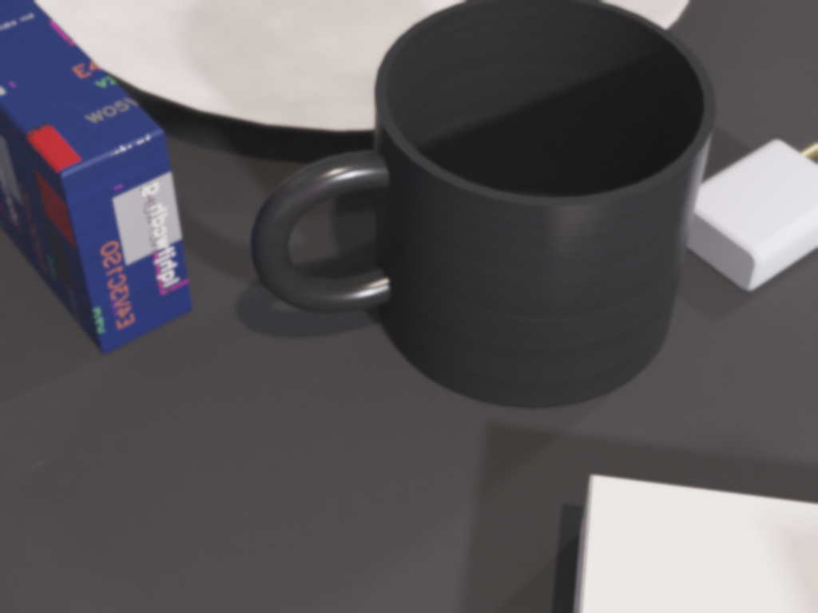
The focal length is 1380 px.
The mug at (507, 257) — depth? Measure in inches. About 13.4 in from the camera.
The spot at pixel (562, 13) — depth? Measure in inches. About 15.2 in from the camera.
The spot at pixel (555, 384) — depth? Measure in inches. About 14.7 in from the camera.
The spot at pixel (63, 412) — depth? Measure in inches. About 14.9 in from the camera.
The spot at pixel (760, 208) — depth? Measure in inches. About 16.3 in from the camera.
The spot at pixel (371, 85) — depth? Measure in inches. About 18.3 in from the camera.
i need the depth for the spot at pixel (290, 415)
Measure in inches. 14.9 in.
